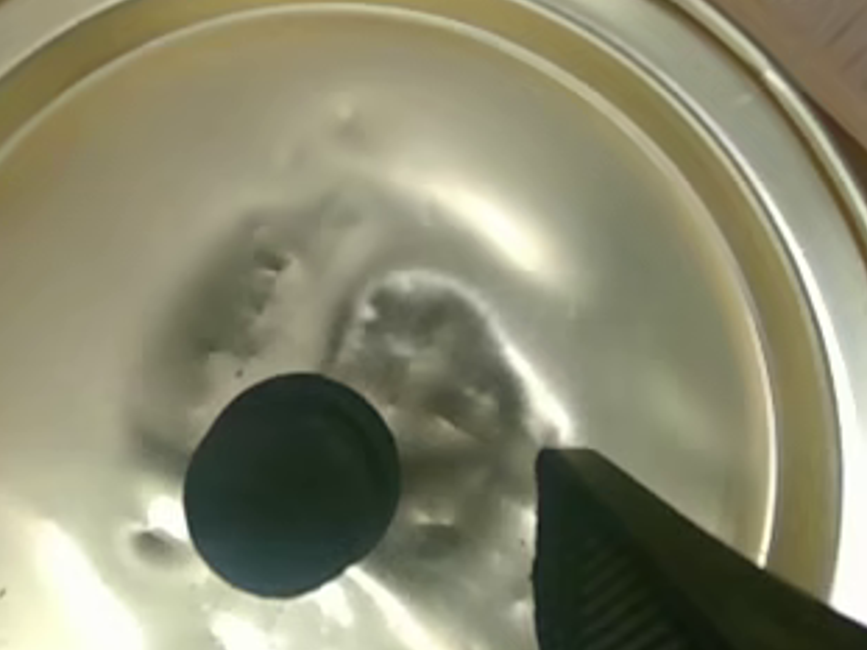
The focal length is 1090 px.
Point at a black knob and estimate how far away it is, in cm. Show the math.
Pixel: (291, 484)
Endpoints: (218, 414), (362, 558)
Size in pixels = √((362 - 218)² + (558 - 414)²) = 204 px
Real size ≈ 2.5 cm
Depth = focal length · real size / size in pixels = 1090 · 2.5 / 204 = 13.4 cm
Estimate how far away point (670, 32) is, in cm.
15.4
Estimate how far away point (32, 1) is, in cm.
16.3
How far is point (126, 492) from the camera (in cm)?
15.9
